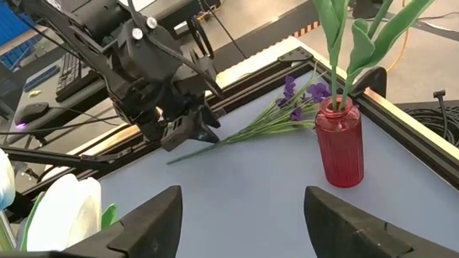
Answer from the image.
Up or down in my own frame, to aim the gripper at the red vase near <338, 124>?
Down.
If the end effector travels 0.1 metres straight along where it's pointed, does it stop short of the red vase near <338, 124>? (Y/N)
Y.
